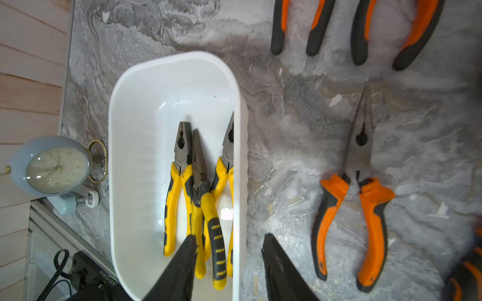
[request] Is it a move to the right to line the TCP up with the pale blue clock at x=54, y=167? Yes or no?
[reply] No.
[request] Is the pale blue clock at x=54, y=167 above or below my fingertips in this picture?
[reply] Above.
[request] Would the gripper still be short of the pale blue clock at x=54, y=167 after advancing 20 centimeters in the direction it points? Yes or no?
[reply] No.
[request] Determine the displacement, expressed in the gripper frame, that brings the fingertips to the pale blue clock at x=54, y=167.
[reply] 26.6 centimeters to the left, 4.7 centimeters down and 14.8 centimeters forward.
